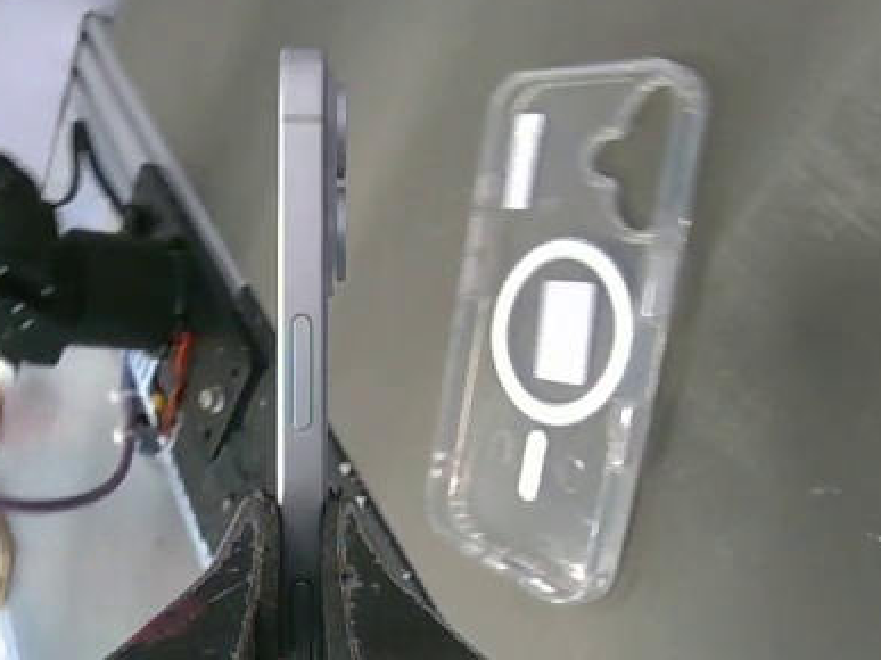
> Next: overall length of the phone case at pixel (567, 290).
about 16 cm
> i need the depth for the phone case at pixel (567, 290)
about 27 cm
